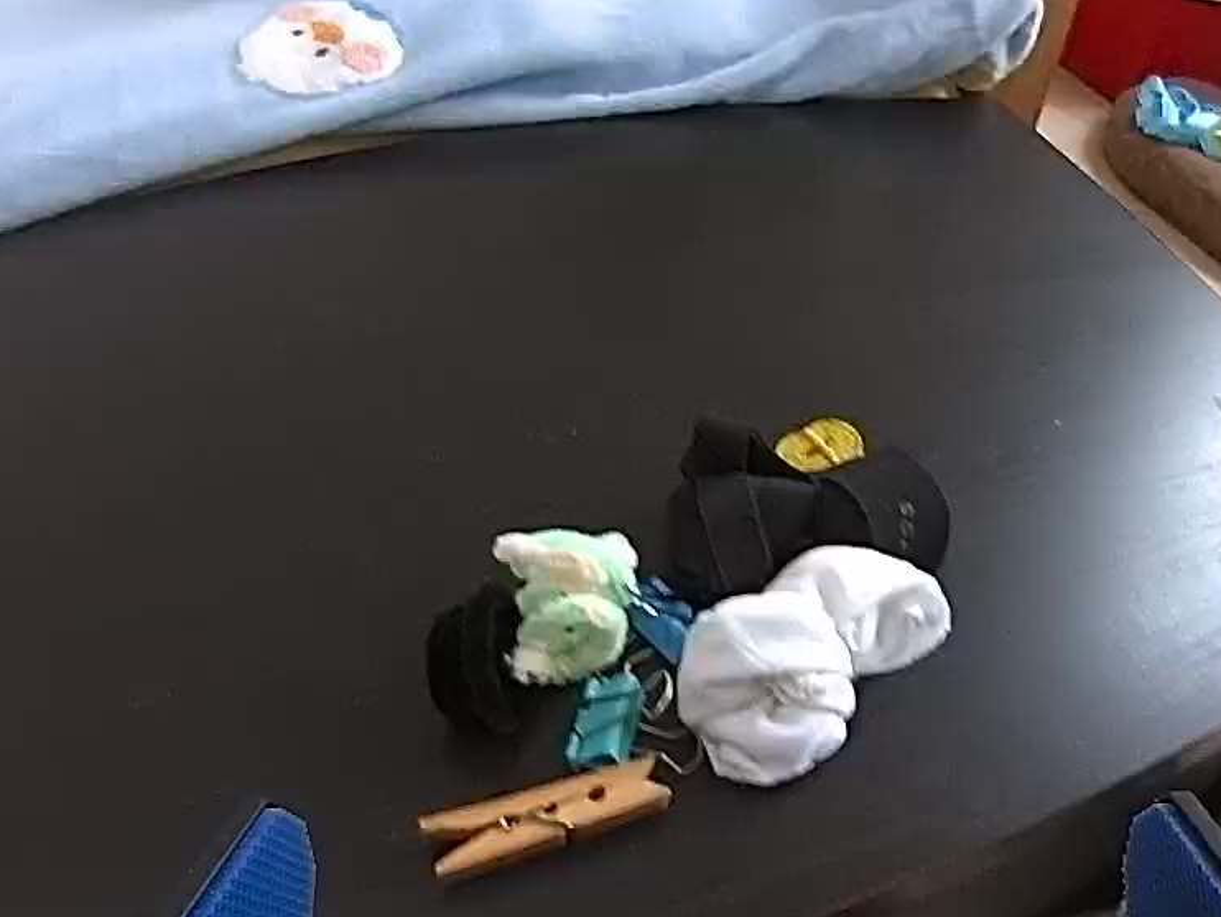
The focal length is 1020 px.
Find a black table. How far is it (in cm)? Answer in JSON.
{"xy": [214, 442], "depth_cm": 30.9}
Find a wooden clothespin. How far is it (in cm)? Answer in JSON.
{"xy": [542, 819], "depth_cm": 23.0}
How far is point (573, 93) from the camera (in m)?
0.470
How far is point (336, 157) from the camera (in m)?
0.433
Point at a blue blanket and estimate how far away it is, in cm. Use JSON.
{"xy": [51, 46], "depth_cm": 42.0}
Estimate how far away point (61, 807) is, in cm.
22.1
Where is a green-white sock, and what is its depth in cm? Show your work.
Position in the image: (566, 606)
Edge pixels: (562, 529), (576, 681)
Size in the image = √((576 - 562)² + (681 - 529)²) = 153 px
Actual size ≈ 4.0 cm
Distance from the camera = focal length · actual size / size in the image = 1020 · 4.0 / 153 = 26.7 cm
